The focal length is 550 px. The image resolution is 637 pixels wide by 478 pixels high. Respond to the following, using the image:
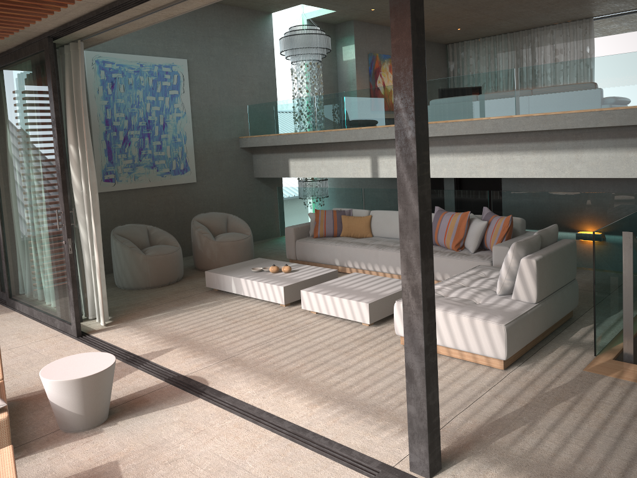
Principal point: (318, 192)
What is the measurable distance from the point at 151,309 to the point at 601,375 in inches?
179

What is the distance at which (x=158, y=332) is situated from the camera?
543 centimetres

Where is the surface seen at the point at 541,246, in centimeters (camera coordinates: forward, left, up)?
(490, -199, -48)

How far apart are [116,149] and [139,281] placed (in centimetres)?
224

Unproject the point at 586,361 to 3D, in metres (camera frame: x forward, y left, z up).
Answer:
(4.19, -2.04, -1.29)

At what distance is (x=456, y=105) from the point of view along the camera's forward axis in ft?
23.7

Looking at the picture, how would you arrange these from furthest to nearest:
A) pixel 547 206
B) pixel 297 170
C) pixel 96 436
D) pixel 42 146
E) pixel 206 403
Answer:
1. pixel 297 170
2. pixel 547 206
3. pixel 42 146
4. pixel 206 403
5. pixel 96 436

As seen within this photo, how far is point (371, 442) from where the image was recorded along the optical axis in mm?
3234

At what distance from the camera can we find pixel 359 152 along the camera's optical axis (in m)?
8.52

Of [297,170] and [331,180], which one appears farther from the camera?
[331,180]

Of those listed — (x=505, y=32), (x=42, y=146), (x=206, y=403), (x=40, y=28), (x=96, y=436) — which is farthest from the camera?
(x=505, y=32)

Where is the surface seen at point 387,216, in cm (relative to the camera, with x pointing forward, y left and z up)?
(774, -97, -34)

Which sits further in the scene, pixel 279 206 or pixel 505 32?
pixel 505 32

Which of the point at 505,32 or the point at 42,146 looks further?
the point at 505,32

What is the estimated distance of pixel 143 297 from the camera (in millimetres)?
6775

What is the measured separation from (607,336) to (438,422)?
234 centimetres

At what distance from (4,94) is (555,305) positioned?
6.07m

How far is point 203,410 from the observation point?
380cm

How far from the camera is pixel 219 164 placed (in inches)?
382

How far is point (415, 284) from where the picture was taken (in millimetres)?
2791

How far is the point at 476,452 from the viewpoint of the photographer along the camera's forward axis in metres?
3.08

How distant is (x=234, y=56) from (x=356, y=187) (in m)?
3.38

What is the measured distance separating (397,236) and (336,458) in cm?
468
